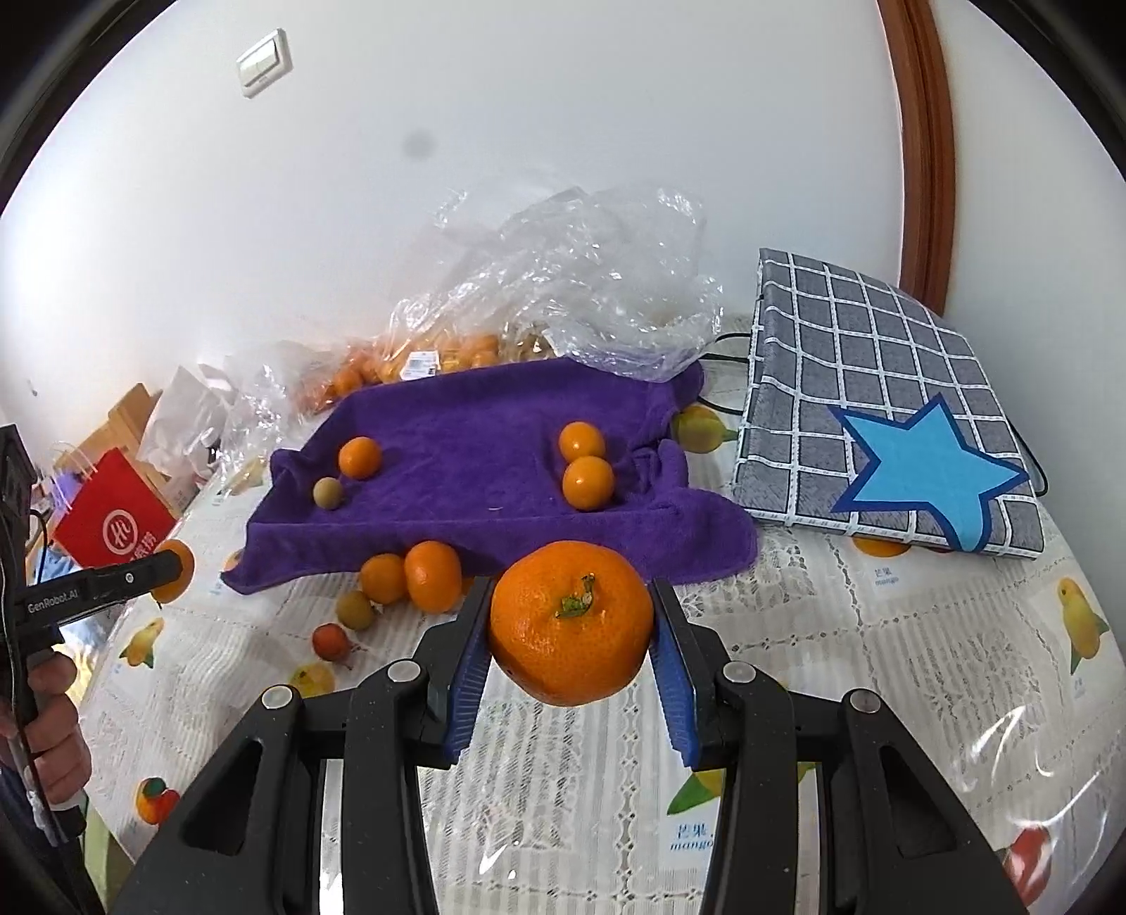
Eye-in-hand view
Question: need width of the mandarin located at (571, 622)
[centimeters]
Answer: 4.0 cm

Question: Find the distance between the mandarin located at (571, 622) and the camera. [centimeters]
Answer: 9.3 cm

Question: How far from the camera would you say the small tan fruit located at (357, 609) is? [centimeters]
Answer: 23.1 cm

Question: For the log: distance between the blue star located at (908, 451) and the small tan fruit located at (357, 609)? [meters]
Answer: 0.377 m

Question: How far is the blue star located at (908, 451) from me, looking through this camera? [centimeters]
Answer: 23.5 cm

